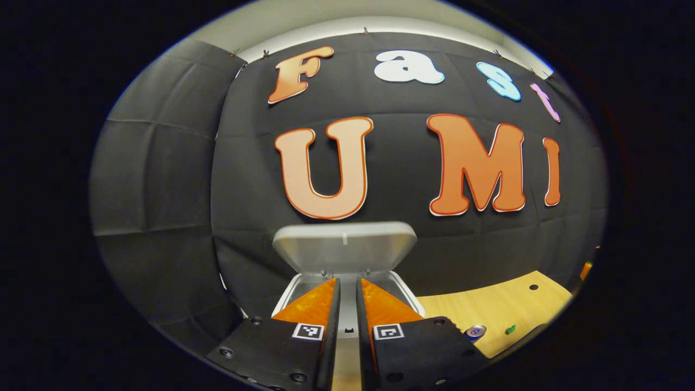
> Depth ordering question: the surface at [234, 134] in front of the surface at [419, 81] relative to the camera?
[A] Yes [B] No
[B]
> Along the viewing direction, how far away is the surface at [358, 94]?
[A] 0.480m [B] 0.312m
[A]
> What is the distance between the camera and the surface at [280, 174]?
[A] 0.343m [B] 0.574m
[B]
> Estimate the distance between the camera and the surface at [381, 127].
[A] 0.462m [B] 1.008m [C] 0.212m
[A]
